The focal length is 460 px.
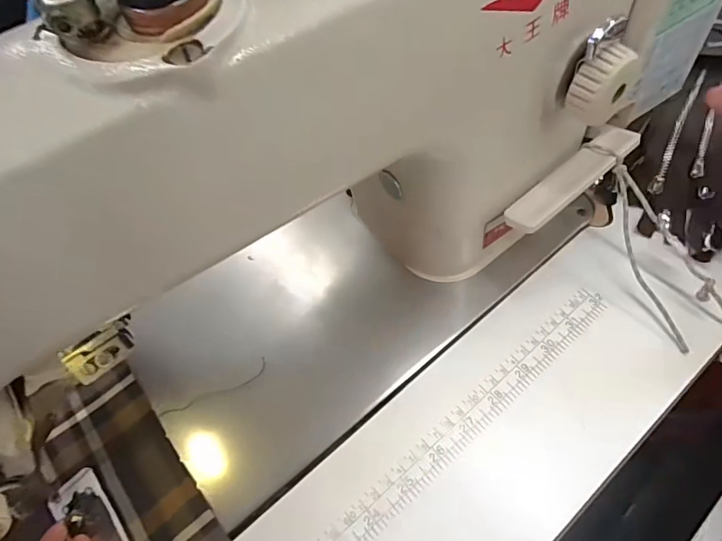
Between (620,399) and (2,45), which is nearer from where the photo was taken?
(2,45)

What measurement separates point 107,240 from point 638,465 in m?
0.869

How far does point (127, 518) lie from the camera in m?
0.289

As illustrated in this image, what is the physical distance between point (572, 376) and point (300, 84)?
24.2cm

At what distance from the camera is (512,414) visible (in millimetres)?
283

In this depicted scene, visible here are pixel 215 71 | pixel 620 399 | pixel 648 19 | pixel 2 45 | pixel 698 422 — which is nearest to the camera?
pixel 215 71

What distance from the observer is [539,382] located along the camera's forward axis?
290 mm

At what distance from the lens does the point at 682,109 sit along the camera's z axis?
0.345 metres

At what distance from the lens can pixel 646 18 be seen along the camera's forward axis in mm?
235

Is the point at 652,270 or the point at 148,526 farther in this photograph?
the point at 652,270

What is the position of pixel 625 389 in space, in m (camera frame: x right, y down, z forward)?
(0.169, 0.076, 0.280)

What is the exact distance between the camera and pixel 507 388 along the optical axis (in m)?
0.292

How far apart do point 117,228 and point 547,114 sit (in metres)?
0.224

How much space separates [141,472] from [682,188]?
421mm

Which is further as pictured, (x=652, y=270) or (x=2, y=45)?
(x=652, y=270)

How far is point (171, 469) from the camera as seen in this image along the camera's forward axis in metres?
0.299

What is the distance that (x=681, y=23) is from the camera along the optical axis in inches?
10.16

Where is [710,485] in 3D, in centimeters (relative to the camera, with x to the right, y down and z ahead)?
(56.1, 34.5, 69.2)

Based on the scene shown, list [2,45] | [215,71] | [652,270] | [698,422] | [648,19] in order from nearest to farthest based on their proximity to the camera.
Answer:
1. [215,71]
2. [2,45]
3. [648,19]
4. [652,270]
5. [698,422]

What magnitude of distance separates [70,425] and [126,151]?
0.820 ft

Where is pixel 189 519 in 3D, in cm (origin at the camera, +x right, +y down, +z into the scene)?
(-9.7, 14.4, 28.2)

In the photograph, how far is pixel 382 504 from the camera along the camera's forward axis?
0.890 ft

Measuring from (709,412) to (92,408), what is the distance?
2.859 feet
